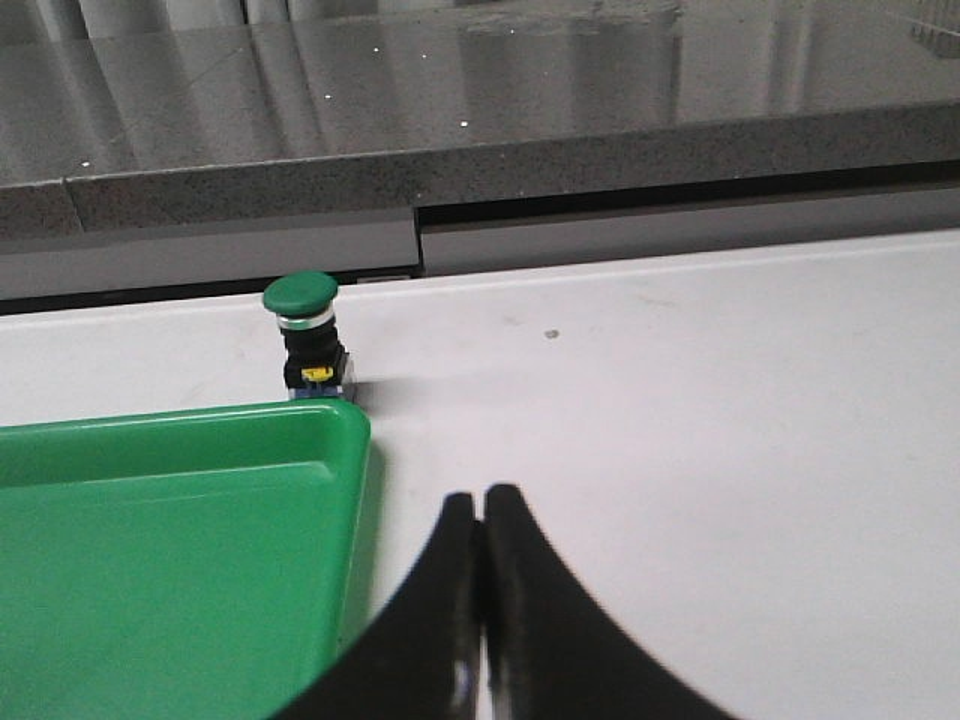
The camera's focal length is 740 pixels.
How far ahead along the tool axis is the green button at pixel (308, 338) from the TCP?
Approx. 25.7cm.

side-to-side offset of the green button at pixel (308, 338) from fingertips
Just about 9.1cm to the left.

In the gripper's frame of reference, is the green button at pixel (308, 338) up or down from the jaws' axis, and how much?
It's 6.0cm down.

